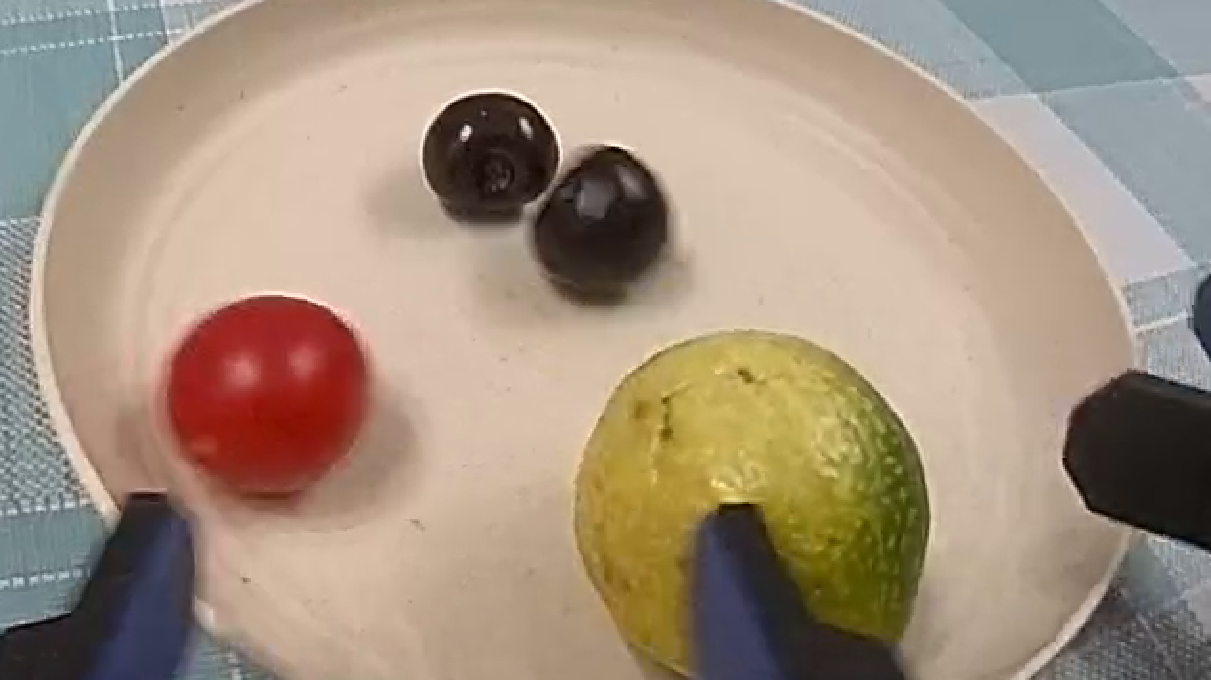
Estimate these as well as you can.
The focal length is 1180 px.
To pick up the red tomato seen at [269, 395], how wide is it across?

30mm

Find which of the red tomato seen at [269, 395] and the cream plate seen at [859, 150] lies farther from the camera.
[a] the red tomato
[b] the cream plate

b

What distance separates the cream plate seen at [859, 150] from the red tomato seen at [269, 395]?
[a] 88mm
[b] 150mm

b

